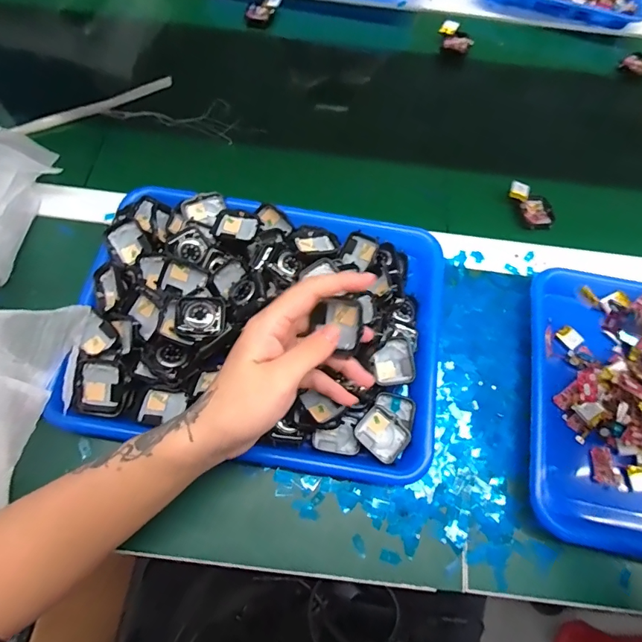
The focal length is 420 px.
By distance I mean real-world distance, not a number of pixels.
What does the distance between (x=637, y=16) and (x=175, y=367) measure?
0.767 meters

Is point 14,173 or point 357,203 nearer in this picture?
point 14,173

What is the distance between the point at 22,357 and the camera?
1.131 ft

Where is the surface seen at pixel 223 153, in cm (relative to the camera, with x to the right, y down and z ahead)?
(-13.6, -23.3, 57.9)

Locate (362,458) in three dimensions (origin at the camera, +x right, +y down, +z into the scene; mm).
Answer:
(36, 118, 358)

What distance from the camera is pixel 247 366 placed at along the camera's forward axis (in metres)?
0.262

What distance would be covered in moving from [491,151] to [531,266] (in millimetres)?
407

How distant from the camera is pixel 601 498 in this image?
0.356m

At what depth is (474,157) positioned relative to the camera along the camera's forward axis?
0.788m

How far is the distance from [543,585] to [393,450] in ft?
0.527

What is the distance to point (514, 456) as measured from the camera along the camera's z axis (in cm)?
37.7

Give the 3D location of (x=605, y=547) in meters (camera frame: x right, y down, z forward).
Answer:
(0.225, 0.178, 0.328)

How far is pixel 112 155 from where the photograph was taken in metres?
0.513

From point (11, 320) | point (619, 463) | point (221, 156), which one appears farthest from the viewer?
point (221, 156)

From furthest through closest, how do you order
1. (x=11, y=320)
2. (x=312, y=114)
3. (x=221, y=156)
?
(x=312, y=114) > (x=221, y=156) > (x=11, y=320)

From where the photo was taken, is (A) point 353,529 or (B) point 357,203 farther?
(B) point 357,203

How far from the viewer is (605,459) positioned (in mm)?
365

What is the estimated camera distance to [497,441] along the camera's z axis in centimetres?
38.1

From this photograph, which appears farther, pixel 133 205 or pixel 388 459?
pixel 133 205

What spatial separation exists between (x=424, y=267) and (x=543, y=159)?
618 mm

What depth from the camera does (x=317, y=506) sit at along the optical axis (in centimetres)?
35.4

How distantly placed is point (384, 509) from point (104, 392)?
257mm

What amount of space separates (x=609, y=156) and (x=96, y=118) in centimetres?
113.3
